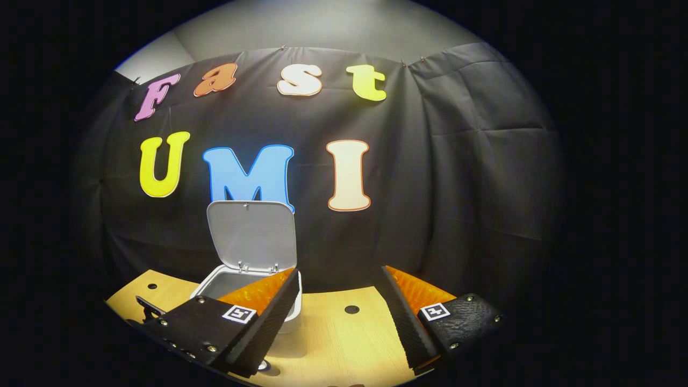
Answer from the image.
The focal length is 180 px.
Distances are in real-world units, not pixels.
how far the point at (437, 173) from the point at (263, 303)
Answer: ~803 mm
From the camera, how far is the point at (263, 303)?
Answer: ~80 mm
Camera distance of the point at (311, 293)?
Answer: ~641 mm
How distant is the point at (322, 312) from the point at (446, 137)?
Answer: ~981 mm
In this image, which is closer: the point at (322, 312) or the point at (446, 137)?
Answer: the point at (322, 312)
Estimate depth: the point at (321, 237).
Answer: ~640 mm
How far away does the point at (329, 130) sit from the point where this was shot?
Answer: ~616 mm
